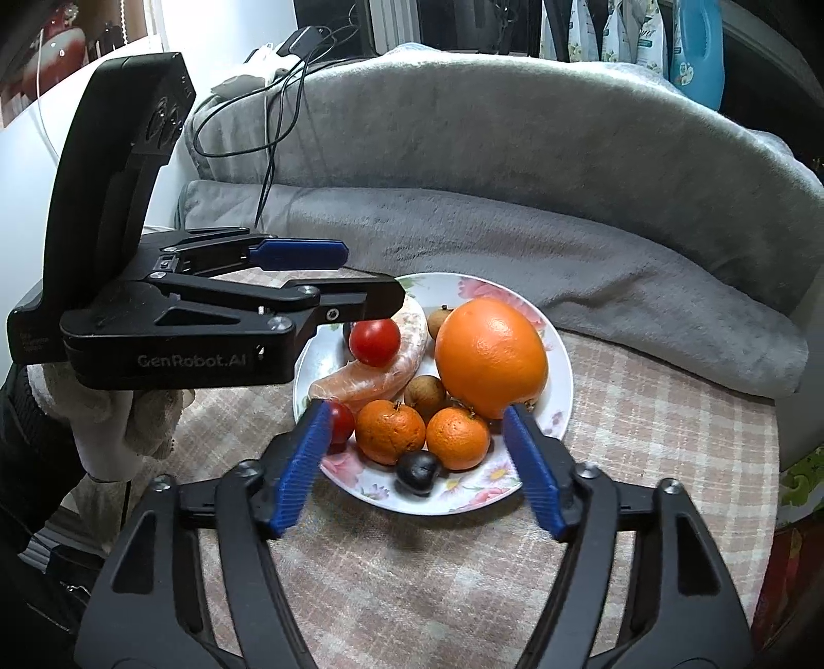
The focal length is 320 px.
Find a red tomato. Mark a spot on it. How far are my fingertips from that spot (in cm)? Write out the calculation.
Where the fingertips would meet: pixel (417, 412), depth ~ 12.9 cm
Red tomato: pixel (375, 342), depth ~ 19.0 cm
Forward = object depth - fingertip depth = 19.0 - 12.9 = 6.1 cm
Right of the fingertips ~ -2.5 cm
Down from the fingertips ~ -2.6 cm
Distance = sqrt(forward**2 + right**2 + down**2) = sqrt(6.1**2 + (-2.5)**2 + (-2.6)**2) = 7.1 cm
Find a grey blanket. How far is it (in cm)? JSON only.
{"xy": [567, 180], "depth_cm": 21.2}
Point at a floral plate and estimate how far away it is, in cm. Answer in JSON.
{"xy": [559, 361], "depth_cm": 19.0}
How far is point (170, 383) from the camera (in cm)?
7.1
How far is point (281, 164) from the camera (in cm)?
33.6
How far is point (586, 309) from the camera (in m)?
0.230
